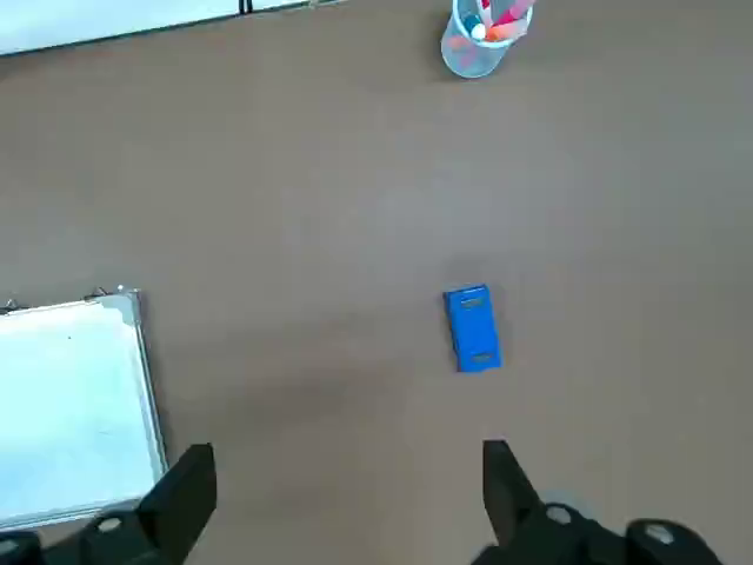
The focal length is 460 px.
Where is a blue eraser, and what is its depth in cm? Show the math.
Pixel: (468, 306)
Endpoints: (465, 289), (481, 369)
Span in the image = √((481 − 465)² + (369 − 289)²) = 82 px
Real span ≈ 10.8 cm
Distance from the camera = focal length × real span ÷ span in the image = 460 × 10.8 ÷ 82 = 60.6 cm
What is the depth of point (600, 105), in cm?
60.1
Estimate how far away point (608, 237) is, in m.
0.611
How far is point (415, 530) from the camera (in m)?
0.634
